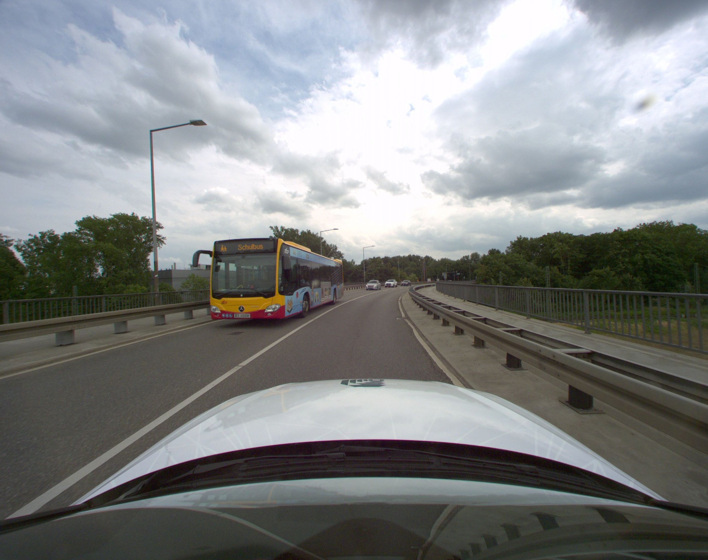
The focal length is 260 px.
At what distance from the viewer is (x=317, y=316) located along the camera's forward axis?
1120cm

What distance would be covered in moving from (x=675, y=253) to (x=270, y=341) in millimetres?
108468

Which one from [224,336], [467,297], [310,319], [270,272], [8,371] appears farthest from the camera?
[467,297]

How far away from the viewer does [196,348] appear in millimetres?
5920

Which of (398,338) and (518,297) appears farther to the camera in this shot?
(518,297)

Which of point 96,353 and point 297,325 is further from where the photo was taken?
point 297,325

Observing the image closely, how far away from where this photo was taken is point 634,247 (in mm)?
71428

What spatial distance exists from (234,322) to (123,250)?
9398 centimetres

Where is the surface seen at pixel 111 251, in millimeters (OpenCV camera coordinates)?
(-71122, -7501, 76153)

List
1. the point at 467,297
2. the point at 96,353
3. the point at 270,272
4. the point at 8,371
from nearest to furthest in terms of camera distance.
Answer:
the point at 8,371 < the point at 96,353 < the point at 270,272 < the point at 467,297

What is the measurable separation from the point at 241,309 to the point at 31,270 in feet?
370

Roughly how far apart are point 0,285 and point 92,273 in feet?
102

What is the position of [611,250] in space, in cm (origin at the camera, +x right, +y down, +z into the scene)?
(7225, -781, 7572)

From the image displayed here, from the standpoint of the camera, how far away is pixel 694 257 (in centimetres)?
7552

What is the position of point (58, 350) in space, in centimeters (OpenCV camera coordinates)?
(-618, 147, 545)

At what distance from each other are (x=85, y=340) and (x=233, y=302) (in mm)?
3683

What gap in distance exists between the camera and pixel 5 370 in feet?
14.5

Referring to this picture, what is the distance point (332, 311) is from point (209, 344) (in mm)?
7201

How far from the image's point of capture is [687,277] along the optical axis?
6961 centimetres

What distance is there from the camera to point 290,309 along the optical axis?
31.0 feet

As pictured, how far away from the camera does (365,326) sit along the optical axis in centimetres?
872

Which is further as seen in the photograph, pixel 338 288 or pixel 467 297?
pixel 338 288

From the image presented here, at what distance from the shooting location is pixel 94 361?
4941 mm
